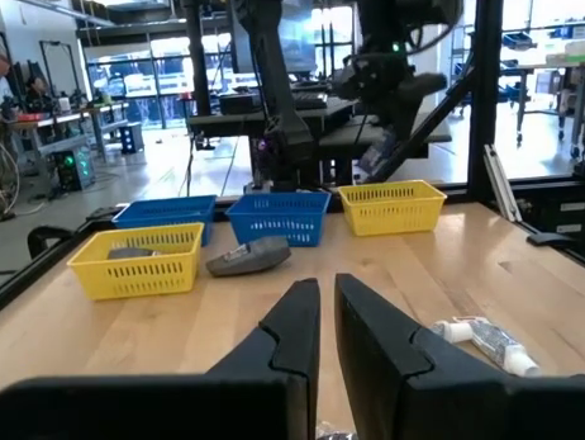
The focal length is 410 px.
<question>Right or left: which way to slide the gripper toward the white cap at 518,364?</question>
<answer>Right.</answer>
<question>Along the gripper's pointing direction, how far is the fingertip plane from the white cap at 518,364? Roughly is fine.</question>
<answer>About 164 mm.</answer>
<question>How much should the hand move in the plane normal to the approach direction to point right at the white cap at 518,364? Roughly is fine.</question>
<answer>172 mm to the right, 162 mm down.</answer>
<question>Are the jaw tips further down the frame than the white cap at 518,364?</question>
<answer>No.</answer>
